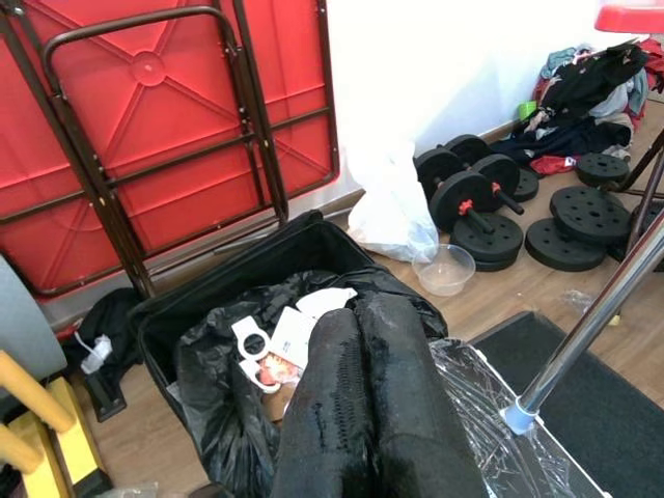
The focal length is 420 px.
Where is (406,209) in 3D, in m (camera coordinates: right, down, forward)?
(0.196, -0.117, 1.223)

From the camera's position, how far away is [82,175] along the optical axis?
830 mm

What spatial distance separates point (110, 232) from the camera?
0.92 meters

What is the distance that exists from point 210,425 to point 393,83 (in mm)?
1096

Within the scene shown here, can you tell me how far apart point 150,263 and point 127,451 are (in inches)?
17.38

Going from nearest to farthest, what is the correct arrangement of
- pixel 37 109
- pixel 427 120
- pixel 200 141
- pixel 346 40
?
pixel 37 109, pixel 200 141, pixel 346 40, pixel 427 120

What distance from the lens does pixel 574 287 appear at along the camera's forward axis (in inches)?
45.43

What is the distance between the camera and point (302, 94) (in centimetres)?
108.5

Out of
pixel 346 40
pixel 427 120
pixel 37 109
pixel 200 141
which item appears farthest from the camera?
pixel 427 120

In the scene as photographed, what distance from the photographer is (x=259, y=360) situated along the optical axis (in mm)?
862

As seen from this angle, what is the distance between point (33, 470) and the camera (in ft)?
2.72

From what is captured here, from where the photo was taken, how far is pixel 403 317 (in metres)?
0.09

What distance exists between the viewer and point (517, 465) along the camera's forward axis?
40.0 centimetres

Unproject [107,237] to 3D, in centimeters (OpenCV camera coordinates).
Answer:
(-51.6, -2.7, 92.5)

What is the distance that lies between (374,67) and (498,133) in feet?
2.55

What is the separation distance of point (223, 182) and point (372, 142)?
0.51 meters

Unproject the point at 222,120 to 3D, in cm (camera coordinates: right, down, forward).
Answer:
(-27.7, -30.5, 99.2)

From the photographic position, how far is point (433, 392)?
0.229 ft

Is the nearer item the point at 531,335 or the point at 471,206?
the point at 531,335

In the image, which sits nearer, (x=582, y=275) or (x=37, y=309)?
(x=37, y=309)

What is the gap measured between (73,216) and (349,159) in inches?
29.61

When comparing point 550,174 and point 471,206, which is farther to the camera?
point 550,174

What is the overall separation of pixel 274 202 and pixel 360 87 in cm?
44.4
